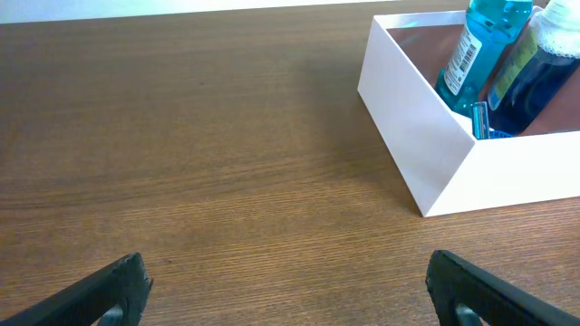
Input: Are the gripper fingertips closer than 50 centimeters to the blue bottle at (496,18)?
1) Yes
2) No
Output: 1) Yes
